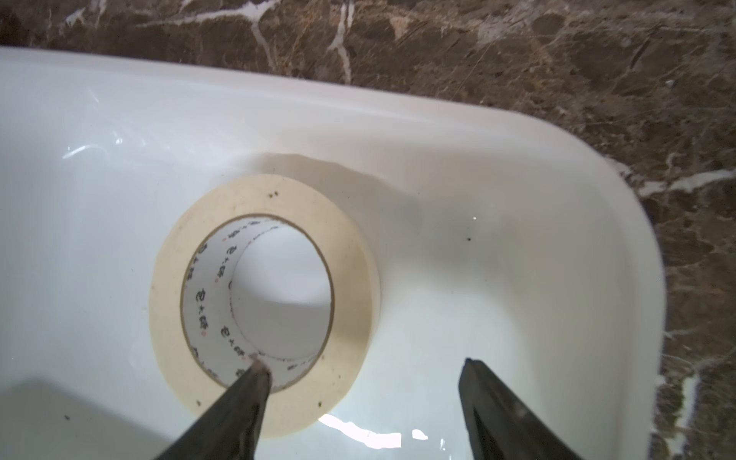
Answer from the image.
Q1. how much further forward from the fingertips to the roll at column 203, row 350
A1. Depth-wise, along the approach, the roll lies in front of the fingers by 1.1 inches.

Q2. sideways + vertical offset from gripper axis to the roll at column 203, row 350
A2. Aligning the claw with the roll at column 203, row 350 in the gripper frame takes 3.3 inches to the left and 0.9 inches down.

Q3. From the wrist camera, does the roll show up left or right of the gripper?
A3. To line up with the roll, the gripper must shift left.

